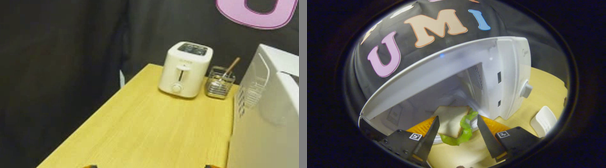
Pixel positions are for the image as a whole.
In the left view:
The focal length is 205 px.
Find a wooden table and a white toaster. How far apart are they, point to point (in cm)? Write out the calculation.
Wooden table: at (140, 142), depth ≈ 46.2 cm
White toaster: at (185, 68), depth ≈ 59.0 cm
Offset in the image plane ≈ 24.3 cm
Depth offset = 59.0 - 46.2 = 12.8 cm
Straight-line distance = sqrt(offset in the image plane^2 + depth offset^2) = sqrt(24.3^2 + 12.8^2) = 27.5 cm
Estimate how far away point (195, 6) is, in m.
0.693
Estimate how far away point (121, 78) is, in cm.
96.4
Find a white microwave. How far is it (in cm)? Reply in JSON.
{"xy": [255, 97], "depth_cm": 45.4}
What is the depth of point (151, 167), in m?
0.397
